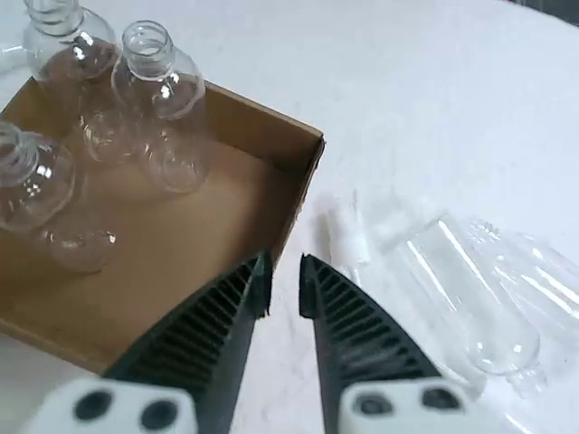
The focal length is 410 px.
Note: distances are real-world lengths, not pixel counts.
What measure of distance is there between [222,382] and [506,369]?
0.233 meters

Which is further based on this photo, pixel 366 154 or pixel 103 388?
pixel 366 154

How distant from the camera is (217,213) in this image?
11.15 inches

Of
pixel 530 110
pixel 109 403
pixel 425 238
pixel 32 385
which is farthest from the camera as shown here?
pixel 530 110

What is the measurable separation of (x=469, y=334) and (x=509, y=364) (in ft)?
0.103

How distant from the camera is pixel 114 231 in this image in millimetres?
268

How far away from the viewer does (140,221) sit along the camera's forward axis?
10.76 inches

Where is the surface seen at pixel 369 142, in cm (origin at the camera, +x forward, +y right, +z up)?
(31.8, 5.4, 5.9)

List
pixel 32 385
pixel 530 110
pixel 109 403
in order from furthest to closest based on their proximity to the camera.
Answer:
pixel 530 110
pixel 32 385
pixel 109 403

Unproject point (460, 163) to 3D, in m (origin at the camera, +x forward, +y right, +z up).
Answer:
(0.324, 0.127, 0.043)

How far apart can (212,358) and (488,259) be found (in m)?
0.251

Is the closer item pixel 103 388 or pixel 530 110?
pixel 103 388

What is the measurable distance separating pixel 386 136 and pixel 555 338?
0.607 feet

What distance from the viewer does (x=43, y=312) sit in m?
0.246

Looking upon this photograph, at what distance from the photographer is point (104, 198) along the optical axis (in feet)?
0.895

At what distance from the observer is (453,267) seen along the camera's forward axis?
0.283 meters

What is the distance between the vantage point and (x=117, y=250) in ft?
0.866

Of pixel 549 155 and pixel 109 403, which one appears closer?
pixel 109 403

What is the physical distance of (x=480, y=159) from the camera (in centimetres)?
32.9

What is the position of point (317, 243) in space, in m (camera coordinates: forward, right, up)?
(0.278, 0.012, -0.018)

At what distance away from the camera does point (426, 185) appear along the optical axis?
0.310 metres

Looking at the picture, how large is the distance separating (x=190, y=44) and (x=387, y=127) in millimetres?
172

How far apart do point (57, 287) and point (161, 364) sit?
0.202m
